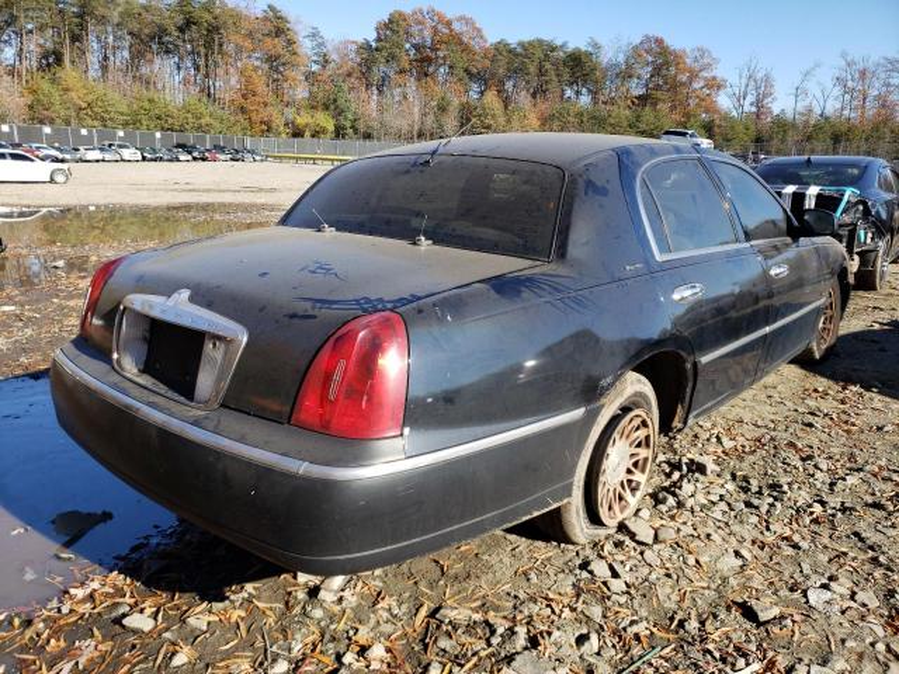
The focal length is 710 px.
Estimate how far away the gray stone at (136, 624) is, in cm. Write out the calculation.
Endpoints: (121, 619), (156, 625)
True size: about 12.0 cm
Apparent size = sqrt((156 - 121)^2 + (625 - 619)^2) = 36 px
Depth = focal length * true size / apparent size = 710 * 12.0 / 36 = 236.7 cm
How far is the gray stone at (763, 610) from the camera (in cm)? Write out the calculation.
Endpoints: (746, 607), (780, 614)
True size: about 12.6 cm
Apparent size = sqrt((780 - 746)^2 + (614 - 607)^2) = 35 px
Depth = focal length * true size / apparent size = 710 * 12.6 / 35 = 255.6 cm
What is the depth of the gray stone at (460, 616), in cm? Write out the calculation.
Endpoints: (436, 614), (479, 616)
True size: about 15.2 cm
Apparent size = sqrt((479 - 436)^2 + (616 - 614)^2) = 43 px
Depth = focal length * true size / apparent size = 710 * 15.2 / 43 = 251.0 cm
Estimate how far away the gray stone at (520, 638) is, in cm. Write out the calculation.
Endpoints: (519, 625), (520, 651)
True size: about 9.0 cm
Apparent size = sqrt((520 - 519)^2 + (651 - 625)^2) = 26 px
Depth = focal length * true size / apparent size = 710 * 9.0 / 26 = 245.8 cm
